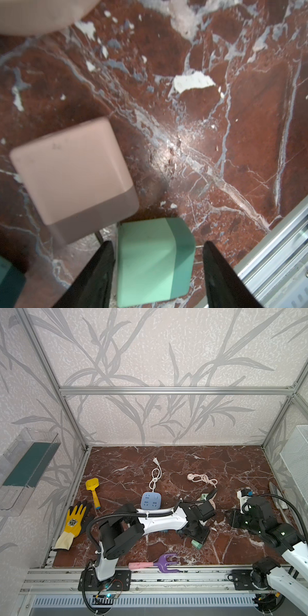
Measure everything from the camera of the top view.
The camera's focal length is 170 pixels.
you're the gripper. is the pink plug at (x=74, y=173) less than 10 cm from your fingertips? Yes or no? yes
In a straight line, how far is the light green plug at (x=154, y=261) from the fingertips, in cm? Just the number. 0.7
